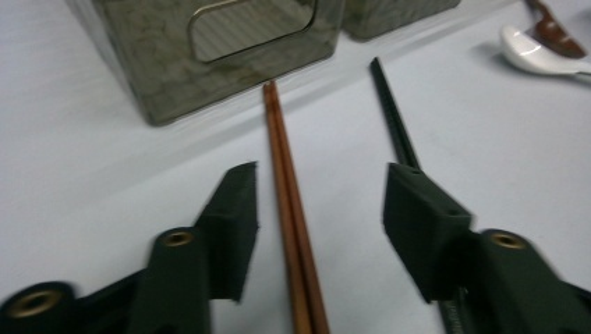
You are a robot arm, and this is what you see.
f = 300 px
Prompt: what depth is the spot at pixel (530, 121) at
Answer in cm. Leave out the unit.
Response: 22

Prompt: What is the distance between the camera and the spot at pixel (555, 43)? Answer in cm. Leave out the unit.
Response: 25

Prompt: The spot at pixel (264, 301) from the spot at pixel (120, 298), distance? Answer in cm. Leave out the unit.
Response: 8

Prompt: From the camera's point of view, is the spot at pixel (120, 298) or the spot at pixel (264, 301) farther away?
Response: spot at pixel (264, 301)

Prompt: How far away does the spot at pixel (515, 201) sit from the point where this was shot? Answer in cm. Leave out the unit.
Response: 18

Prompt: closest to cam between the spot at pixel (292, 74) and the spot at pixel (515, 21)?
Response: spot at pixel (292, 74)

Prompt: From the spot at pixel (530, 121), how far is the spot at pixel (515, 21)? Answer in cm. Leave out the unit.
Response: 15

